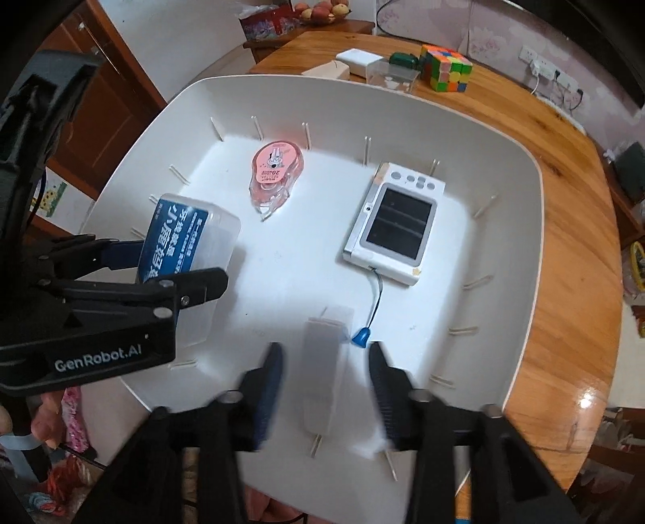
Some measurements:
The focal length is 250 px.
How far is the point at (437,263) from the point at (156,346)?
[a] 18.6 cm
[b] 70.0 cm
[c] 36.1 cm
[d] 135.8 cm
[a]
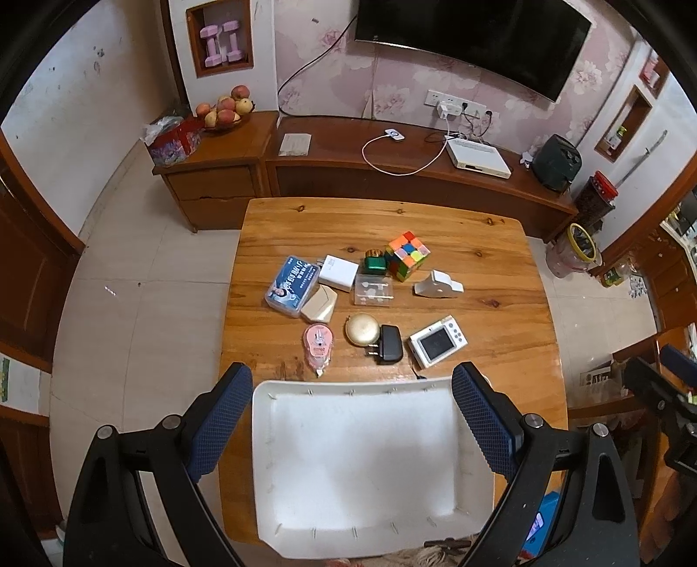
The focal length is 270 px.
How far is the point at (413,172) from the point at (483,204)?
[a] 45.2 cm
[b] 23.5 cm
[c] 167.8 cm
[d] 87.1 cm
[a]
